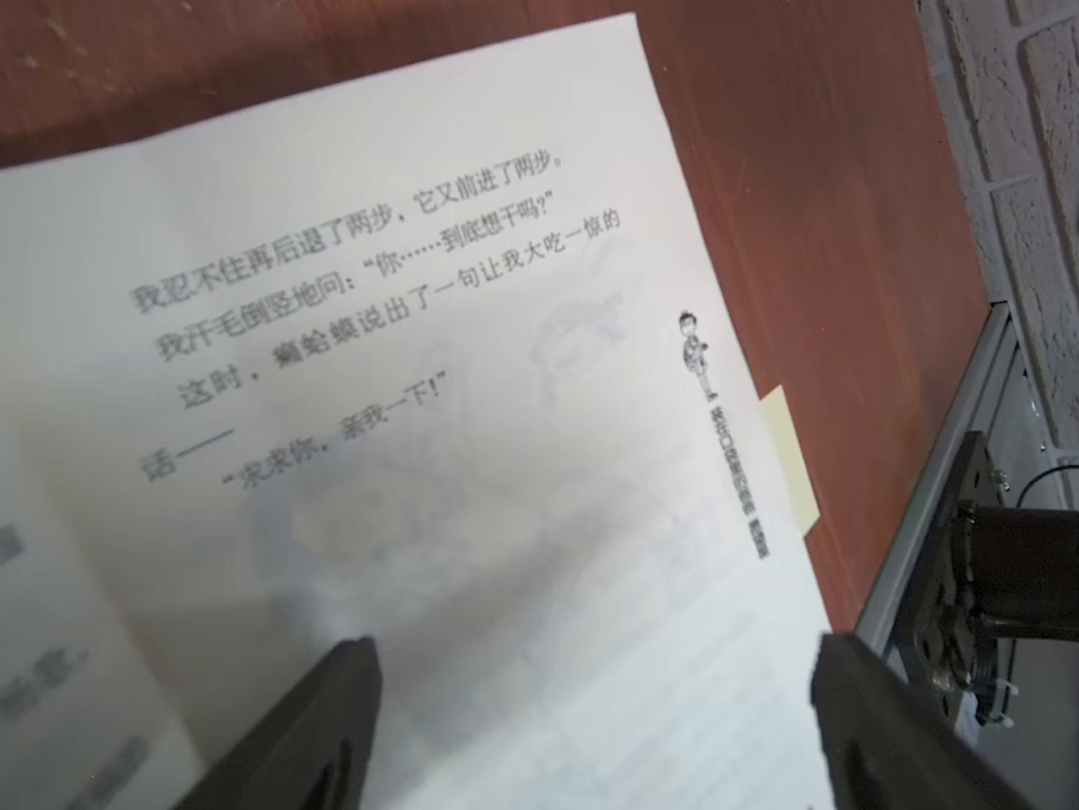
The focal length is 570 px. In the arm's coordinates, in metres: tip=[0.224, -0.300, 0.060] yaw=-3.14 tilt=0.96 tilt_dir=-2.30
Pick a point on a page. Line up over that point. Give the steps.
Page: at (346, 329)
Spot straight below the gripper: (468, 596)
Error right in the image ≈ -0.031 m
Error up in the image ≈ 0.052 m
Image right, in the arm's axes = (cos(yaw), sin(yaw)) = (cos(-3.14), sin(-3.14)) = (-1.000, -0.002)
Image up, in the arm's axes = (-sin(yaw), cos(yaw)) = (0.002, -1.000)
Move = error right × image right + error up × image up = -0.031 × (-1.000, -0.002) + 0.052 × (0.002, -1.000) = (0.031, -0.052) m
New position = tip + move = (0.224, -0.300) + (0.031, -0.052) = (0.255, -0.352) m
Distance to move = √(0.031² + (-0.052)²) = 0.061 m
Lined up before the move (within 0.02 m)? 0.061 ≥ 0.02, so no
